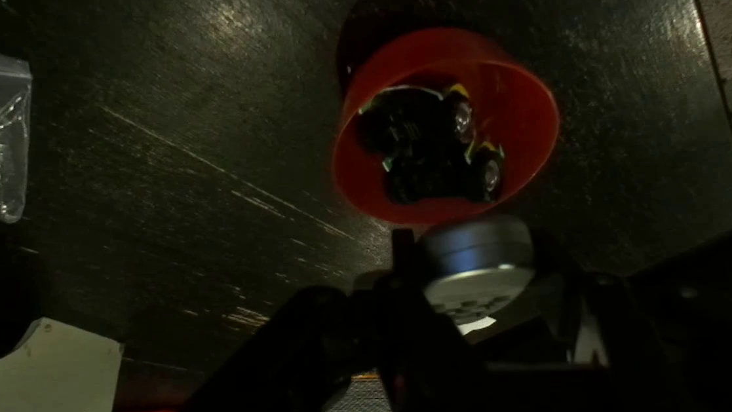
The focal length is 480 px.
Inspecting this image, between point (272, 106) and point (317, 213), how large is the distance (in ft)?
0.333

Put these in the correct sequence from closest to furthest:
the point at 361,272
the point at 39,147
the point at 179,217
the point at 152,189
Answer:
the point at 39,147
the point at 152,189
the point at 179,217
the point at 361,272

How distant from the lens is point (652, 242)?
45.1 centimetres

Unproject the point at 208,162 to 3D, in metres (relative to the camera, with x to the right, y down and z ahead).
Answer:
(-0.096, -0.027, 0.299)

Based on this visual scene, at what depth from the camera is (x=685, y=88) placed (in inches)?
11.84

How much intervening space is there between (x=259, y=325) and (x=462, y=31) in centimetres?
35.2

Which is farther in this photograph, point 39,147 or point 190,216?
point 190,216

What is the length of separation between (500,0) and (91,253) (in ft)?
1.048

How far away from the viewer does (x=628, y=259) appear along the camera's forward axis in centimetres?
46.9

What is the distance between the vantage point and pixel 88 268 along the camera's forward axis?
1.203ft

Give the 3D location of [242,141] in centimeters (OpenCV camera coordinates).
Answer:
(-7.3, -3.8, 28.9)

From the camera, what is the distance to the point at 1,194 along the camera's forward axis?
28.4 cm

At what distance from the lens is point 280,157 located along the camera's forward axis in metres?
0.302

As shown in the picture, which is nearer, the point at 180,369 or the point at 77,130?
the point at 77,130

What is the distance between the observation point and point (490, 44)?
22.9 cm

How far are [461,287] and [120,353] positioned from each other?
0.420 meters

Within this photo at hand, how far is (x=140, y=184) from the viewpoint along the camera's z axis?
0.306m

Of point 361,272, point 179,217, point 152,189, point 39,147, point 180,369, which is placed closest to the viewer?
point 39,147

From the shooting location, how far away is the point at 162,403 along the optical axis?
601 mm

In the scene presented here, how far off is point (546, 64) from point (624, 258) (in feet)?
0.920

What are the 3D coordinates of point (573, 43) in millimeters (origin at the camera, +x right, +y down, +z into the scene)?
(116, -91, 263)

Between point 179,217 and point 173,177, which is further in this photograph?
point 179,217

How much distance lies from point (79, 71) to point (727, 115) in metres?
0.404
